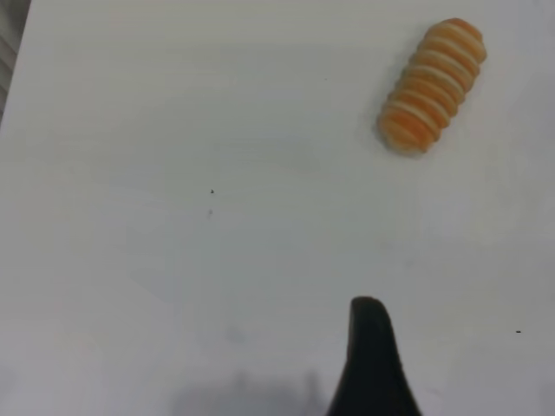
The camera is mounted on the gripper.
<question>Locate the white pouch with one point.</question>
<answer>no white pouch visible</answer>
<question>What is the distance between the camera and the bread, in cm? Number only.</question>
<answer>49</answer>
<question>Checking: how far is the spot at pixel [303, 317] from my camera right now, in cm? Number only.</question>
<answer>46</answer>
